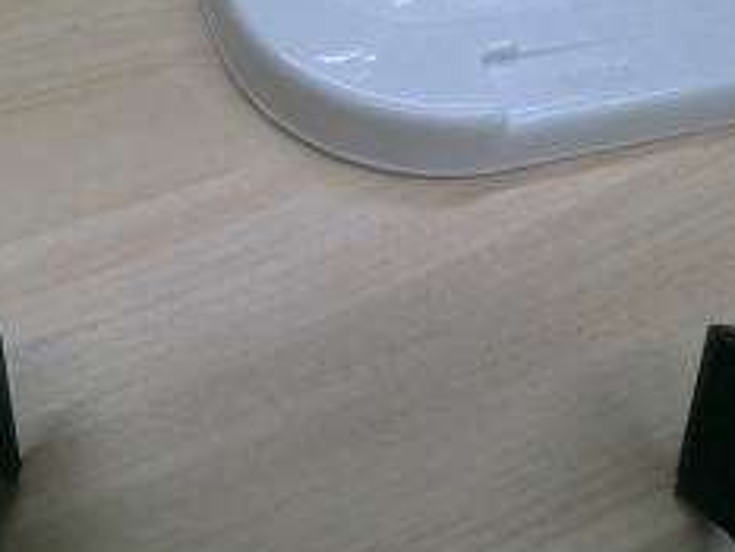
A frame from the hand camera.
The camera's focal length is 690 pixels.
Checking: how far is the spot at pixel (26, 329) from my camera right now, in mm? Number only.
102

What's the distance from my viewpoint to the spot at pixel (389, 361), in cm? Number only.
10.6

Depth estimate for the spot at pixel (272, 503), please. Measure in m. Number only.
0.093

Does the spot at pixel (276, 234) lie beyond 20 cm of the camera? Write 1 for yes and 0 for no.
0

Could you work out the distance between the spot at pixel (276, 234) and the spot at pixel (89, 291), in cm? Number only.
3.2

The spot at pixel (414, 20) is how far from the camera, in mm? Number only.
131

